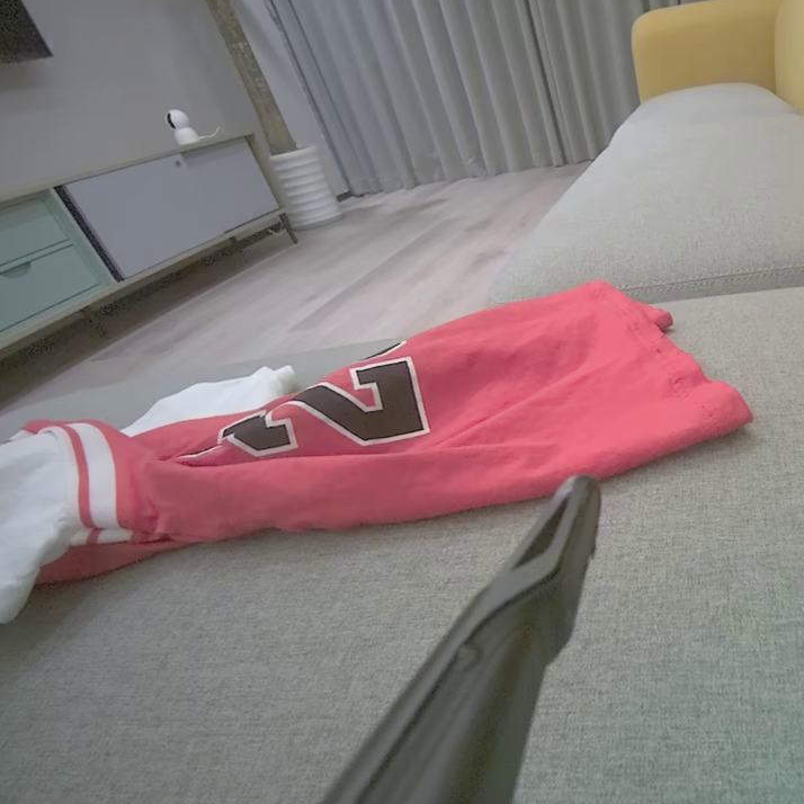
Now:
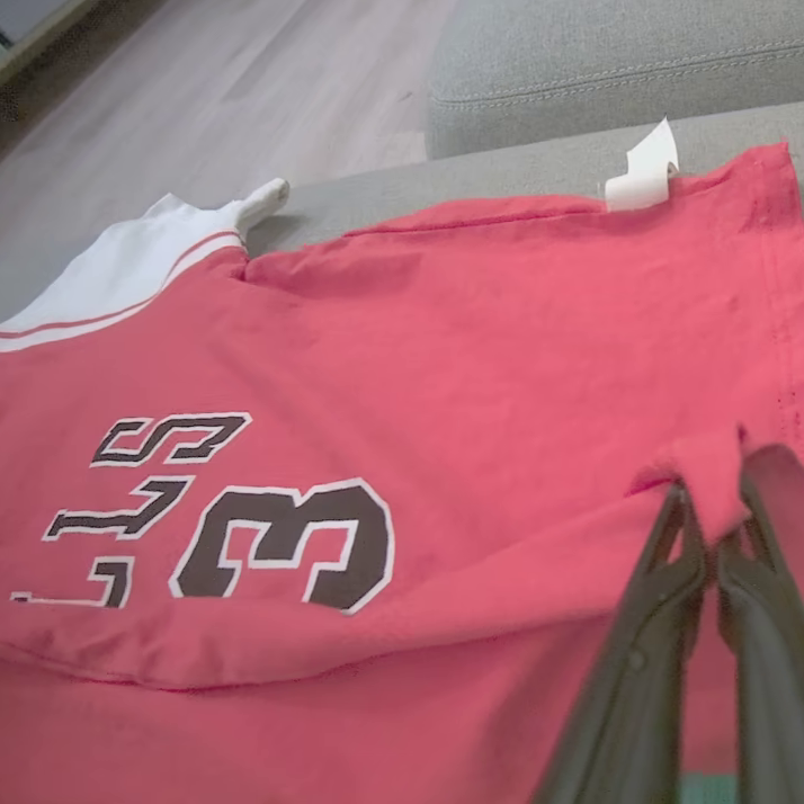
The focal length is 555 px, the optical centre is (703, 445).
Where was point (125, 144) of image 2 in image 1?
[195, 357]
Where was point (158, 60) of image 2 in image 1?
[240, 301]
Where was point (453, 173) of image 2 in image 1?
hidden
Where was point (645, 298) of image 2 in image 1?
[640, 357]
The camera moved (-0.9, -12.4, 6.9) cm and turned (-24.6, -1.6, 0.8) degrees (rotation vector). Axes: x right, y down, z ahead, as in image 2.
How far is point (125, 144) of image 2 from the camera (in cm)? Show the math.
Same point in image 1: (195, 357)
Lens distortion: too large to triangulate
Depth ~ 127.3 cm
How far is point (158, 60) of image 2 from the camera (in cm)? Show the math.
Same point in image 1: (240, 301)
Lens distortion: too large to triangulate
Depth ~ 153.2 cm
